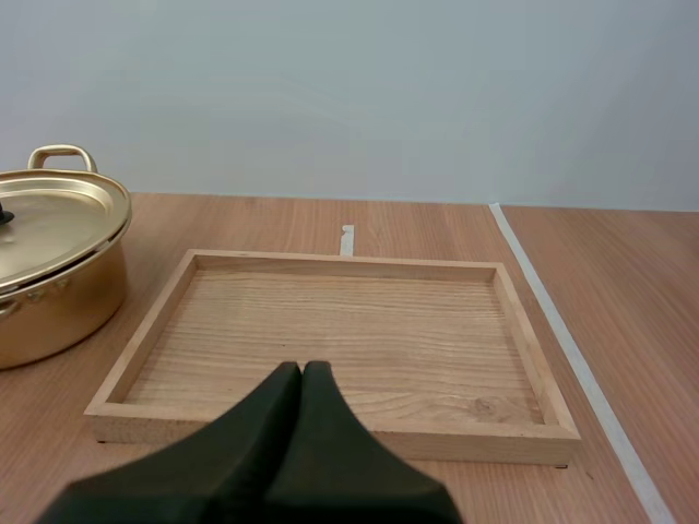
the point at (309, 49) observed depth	391 millimetres
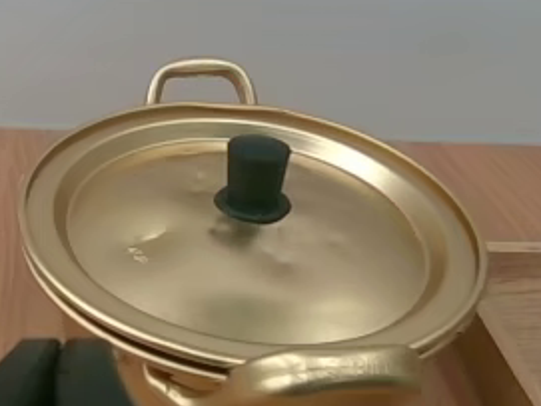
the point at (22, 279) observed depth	350 millimetres
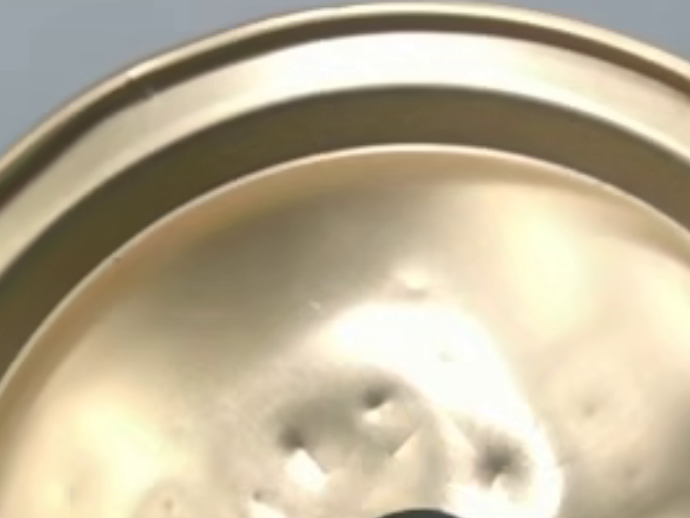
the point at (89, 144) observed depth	155 millimetres
